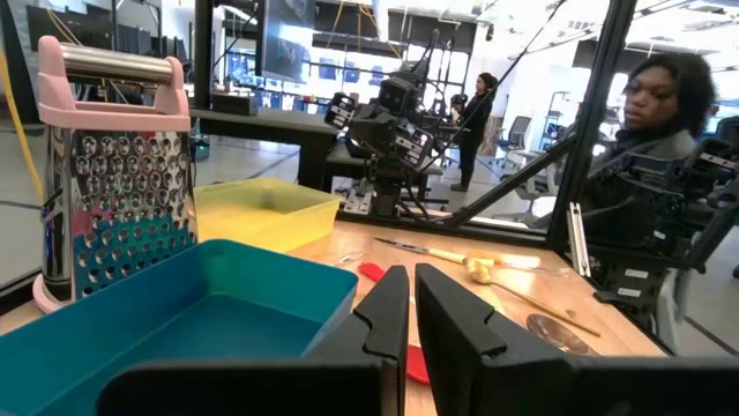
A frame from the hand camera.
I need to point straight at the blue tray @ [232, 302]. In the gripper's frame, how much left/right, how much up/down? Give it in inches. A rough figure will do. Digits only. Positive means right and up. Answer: [-7, -7]
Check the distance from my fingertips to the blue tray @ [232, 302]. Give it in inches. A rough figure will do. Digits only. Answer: 15
